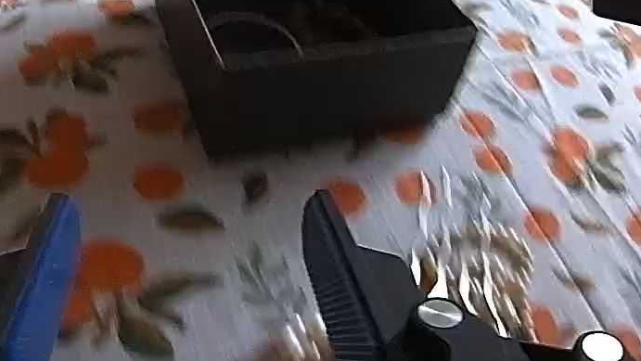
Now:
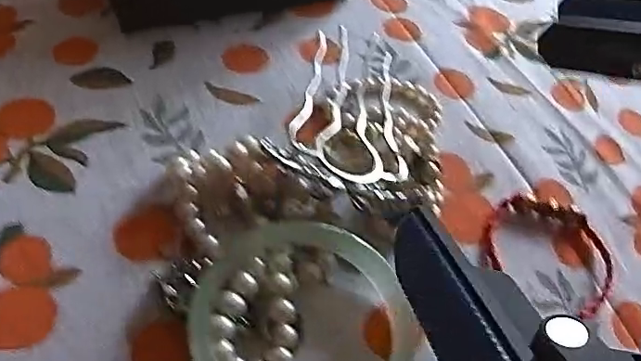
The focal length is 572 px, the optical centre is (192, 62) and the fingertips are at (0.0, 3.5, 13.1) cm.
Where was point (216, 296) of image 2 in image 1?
out of view
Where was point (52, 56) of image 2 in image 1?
[132, 186]
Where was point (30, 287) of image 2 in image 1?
out of view
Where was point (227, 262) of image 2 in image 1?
out of view
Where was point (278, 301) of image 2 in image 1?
out of view
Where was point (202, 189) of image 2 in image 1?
out of view
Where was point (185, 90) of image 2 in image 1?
[283, 238]
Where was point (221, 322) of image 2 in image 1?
out of view
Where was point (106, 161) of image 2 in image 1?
[204, 325]
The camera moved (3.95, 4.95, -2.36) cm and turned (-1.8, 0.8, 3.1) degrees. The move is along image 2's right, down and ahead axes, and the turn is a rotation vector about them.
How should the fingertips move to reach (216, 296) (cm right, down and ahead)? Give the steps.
Same point in image 1: out of view, so can't triangulate
Depth ≈ 16.0 cm
Right of the camera ≈ 0.7 cm
Down from the camera ≈ 6.9 cm
Offset = (right, down, depth) - fingertips = (0.7, 6.9, 16.0) - (0.0, 3.5, 13.1) = (0.7, 3.4, 2.9) cm
Between the fingers? no
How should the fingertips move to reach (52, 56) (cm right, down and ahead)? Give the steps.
Same point in image 1: (132, 186)
Lens distortion: small
Without the rotation = (132, 186) rotated by (1.8, -0.8, -3.1) degrees = (131, 171)
Shift in y = 171 - 56 = 115 px
Pixels from centre = 171 - 62 = 109 px
Depth = (focal length × move down - pixels from centre × move ahead) / shift = (572 × 4.95 - 109 × (-2.36)) / 115 = (2831.4 - (-257.24)) / 115 = 3088.64 / 115 = 26.9 cm
Right of the camera = (x - centre x) × depth / focal length = (52 - 192) × 26.9 / 572 = -6.6 cm
Down from the camera = (y - centre y) × depth / focal length = (56 - 62) × 26.9 / 572 = -0.3 cm
Offset = (right, down, depth) - fingertips = (-6.6, -0.3, 26.9) - (0.0, 3.5, 13.1) = (-6.6, -3.8, 13.8) cm
Between the fingers? no
